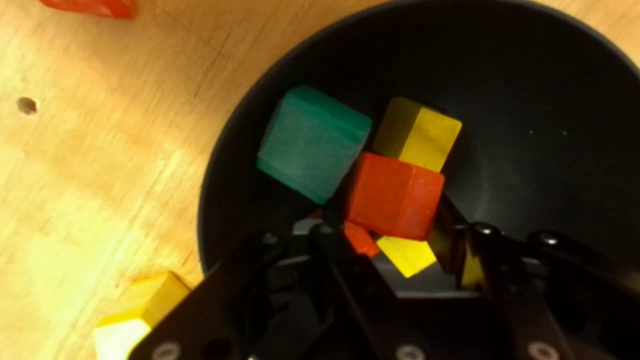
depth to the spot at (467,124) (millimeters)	176
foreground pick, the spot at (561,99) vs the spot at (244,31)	spot at (561,99)
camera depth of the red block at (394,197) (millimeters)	148
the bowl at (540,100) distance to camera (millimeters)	149
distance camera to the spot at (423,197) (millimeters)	148
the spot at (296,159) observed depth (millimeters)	150
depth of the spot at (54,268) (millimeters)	215
